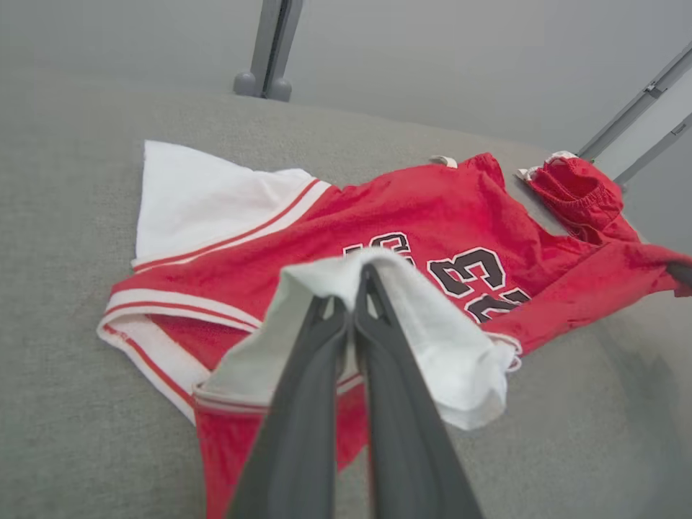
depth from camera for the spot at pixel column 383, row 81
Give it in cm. 75.1 cm
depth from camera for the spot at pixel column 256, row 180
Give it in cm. 26.8 cm
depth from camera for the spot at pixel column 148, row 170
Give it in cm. 24.3 cm
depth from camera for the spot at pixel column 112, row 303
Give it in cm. 19.0 cm
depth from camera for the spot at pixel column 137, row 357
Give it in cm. 19.2 cm
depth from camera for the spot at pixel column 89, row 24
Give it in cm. 52.6 cm
